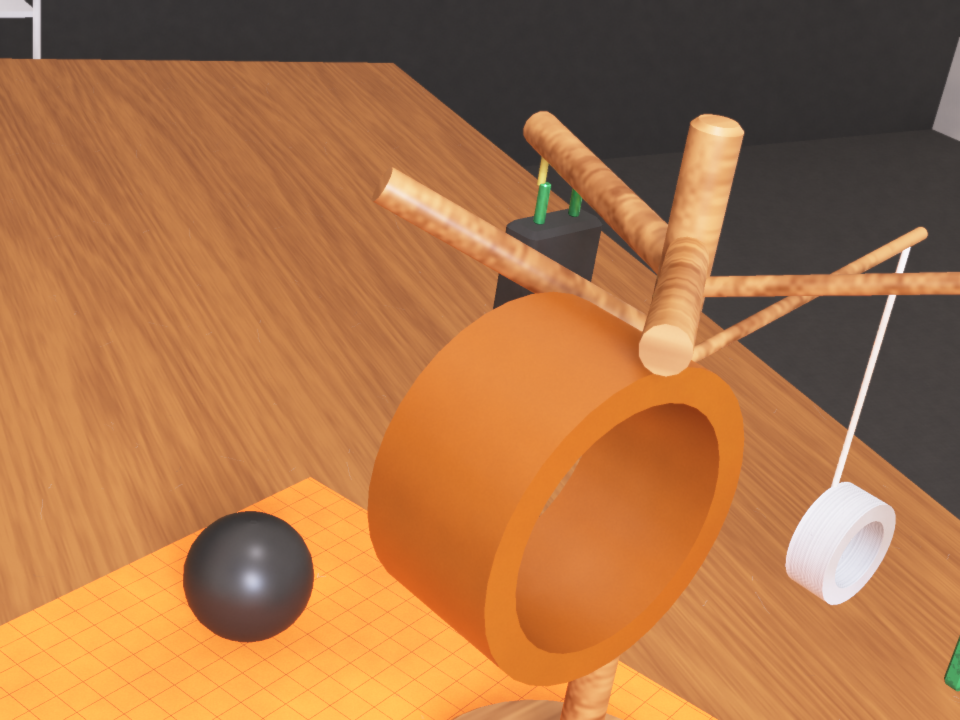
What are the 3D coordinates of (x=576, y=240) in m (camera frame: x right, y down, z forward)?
(0.037, -0.046, 0.542)

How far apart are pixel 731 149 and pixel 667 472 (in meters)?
0.097

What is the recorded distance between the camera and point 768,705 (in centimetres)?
64.0

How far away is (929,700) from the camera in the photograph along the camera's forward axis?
66.0 centimetres

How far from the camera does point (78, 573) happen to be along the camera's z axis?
65.3 cm

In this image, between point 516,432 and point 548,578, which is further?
point 548,578

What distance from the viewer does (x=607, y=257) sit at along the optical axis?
108.6 cm

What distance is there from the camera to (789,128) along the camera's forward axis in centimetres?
384.8

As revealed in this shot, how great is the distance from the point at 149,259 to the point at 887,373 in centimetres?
194.5

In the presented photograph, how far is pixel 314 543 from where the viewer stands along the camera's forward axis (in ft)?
2.296

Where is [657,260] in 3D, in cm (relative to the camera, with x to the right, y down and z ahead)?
(5.6, -3.1, 44.7)

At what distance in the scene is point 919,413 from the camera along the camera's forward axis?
8.244ft

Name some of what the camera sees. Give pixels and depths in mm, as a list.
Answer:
- ball [248,576]: 594 mm

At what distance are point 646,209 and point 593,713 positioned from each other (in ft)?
0.609

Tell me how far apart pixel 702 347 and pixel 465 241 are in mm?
94

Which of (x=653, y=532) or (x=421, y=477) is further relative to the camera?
(x=653, y=532)

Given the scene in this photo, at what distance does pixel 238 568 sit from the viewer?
59.5cm

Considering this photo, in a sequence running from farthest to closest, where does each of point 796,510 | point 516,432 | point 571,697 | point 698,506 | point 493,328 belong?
point 796,510
point 571,697
point 698,506
point 493,328
point 516,432
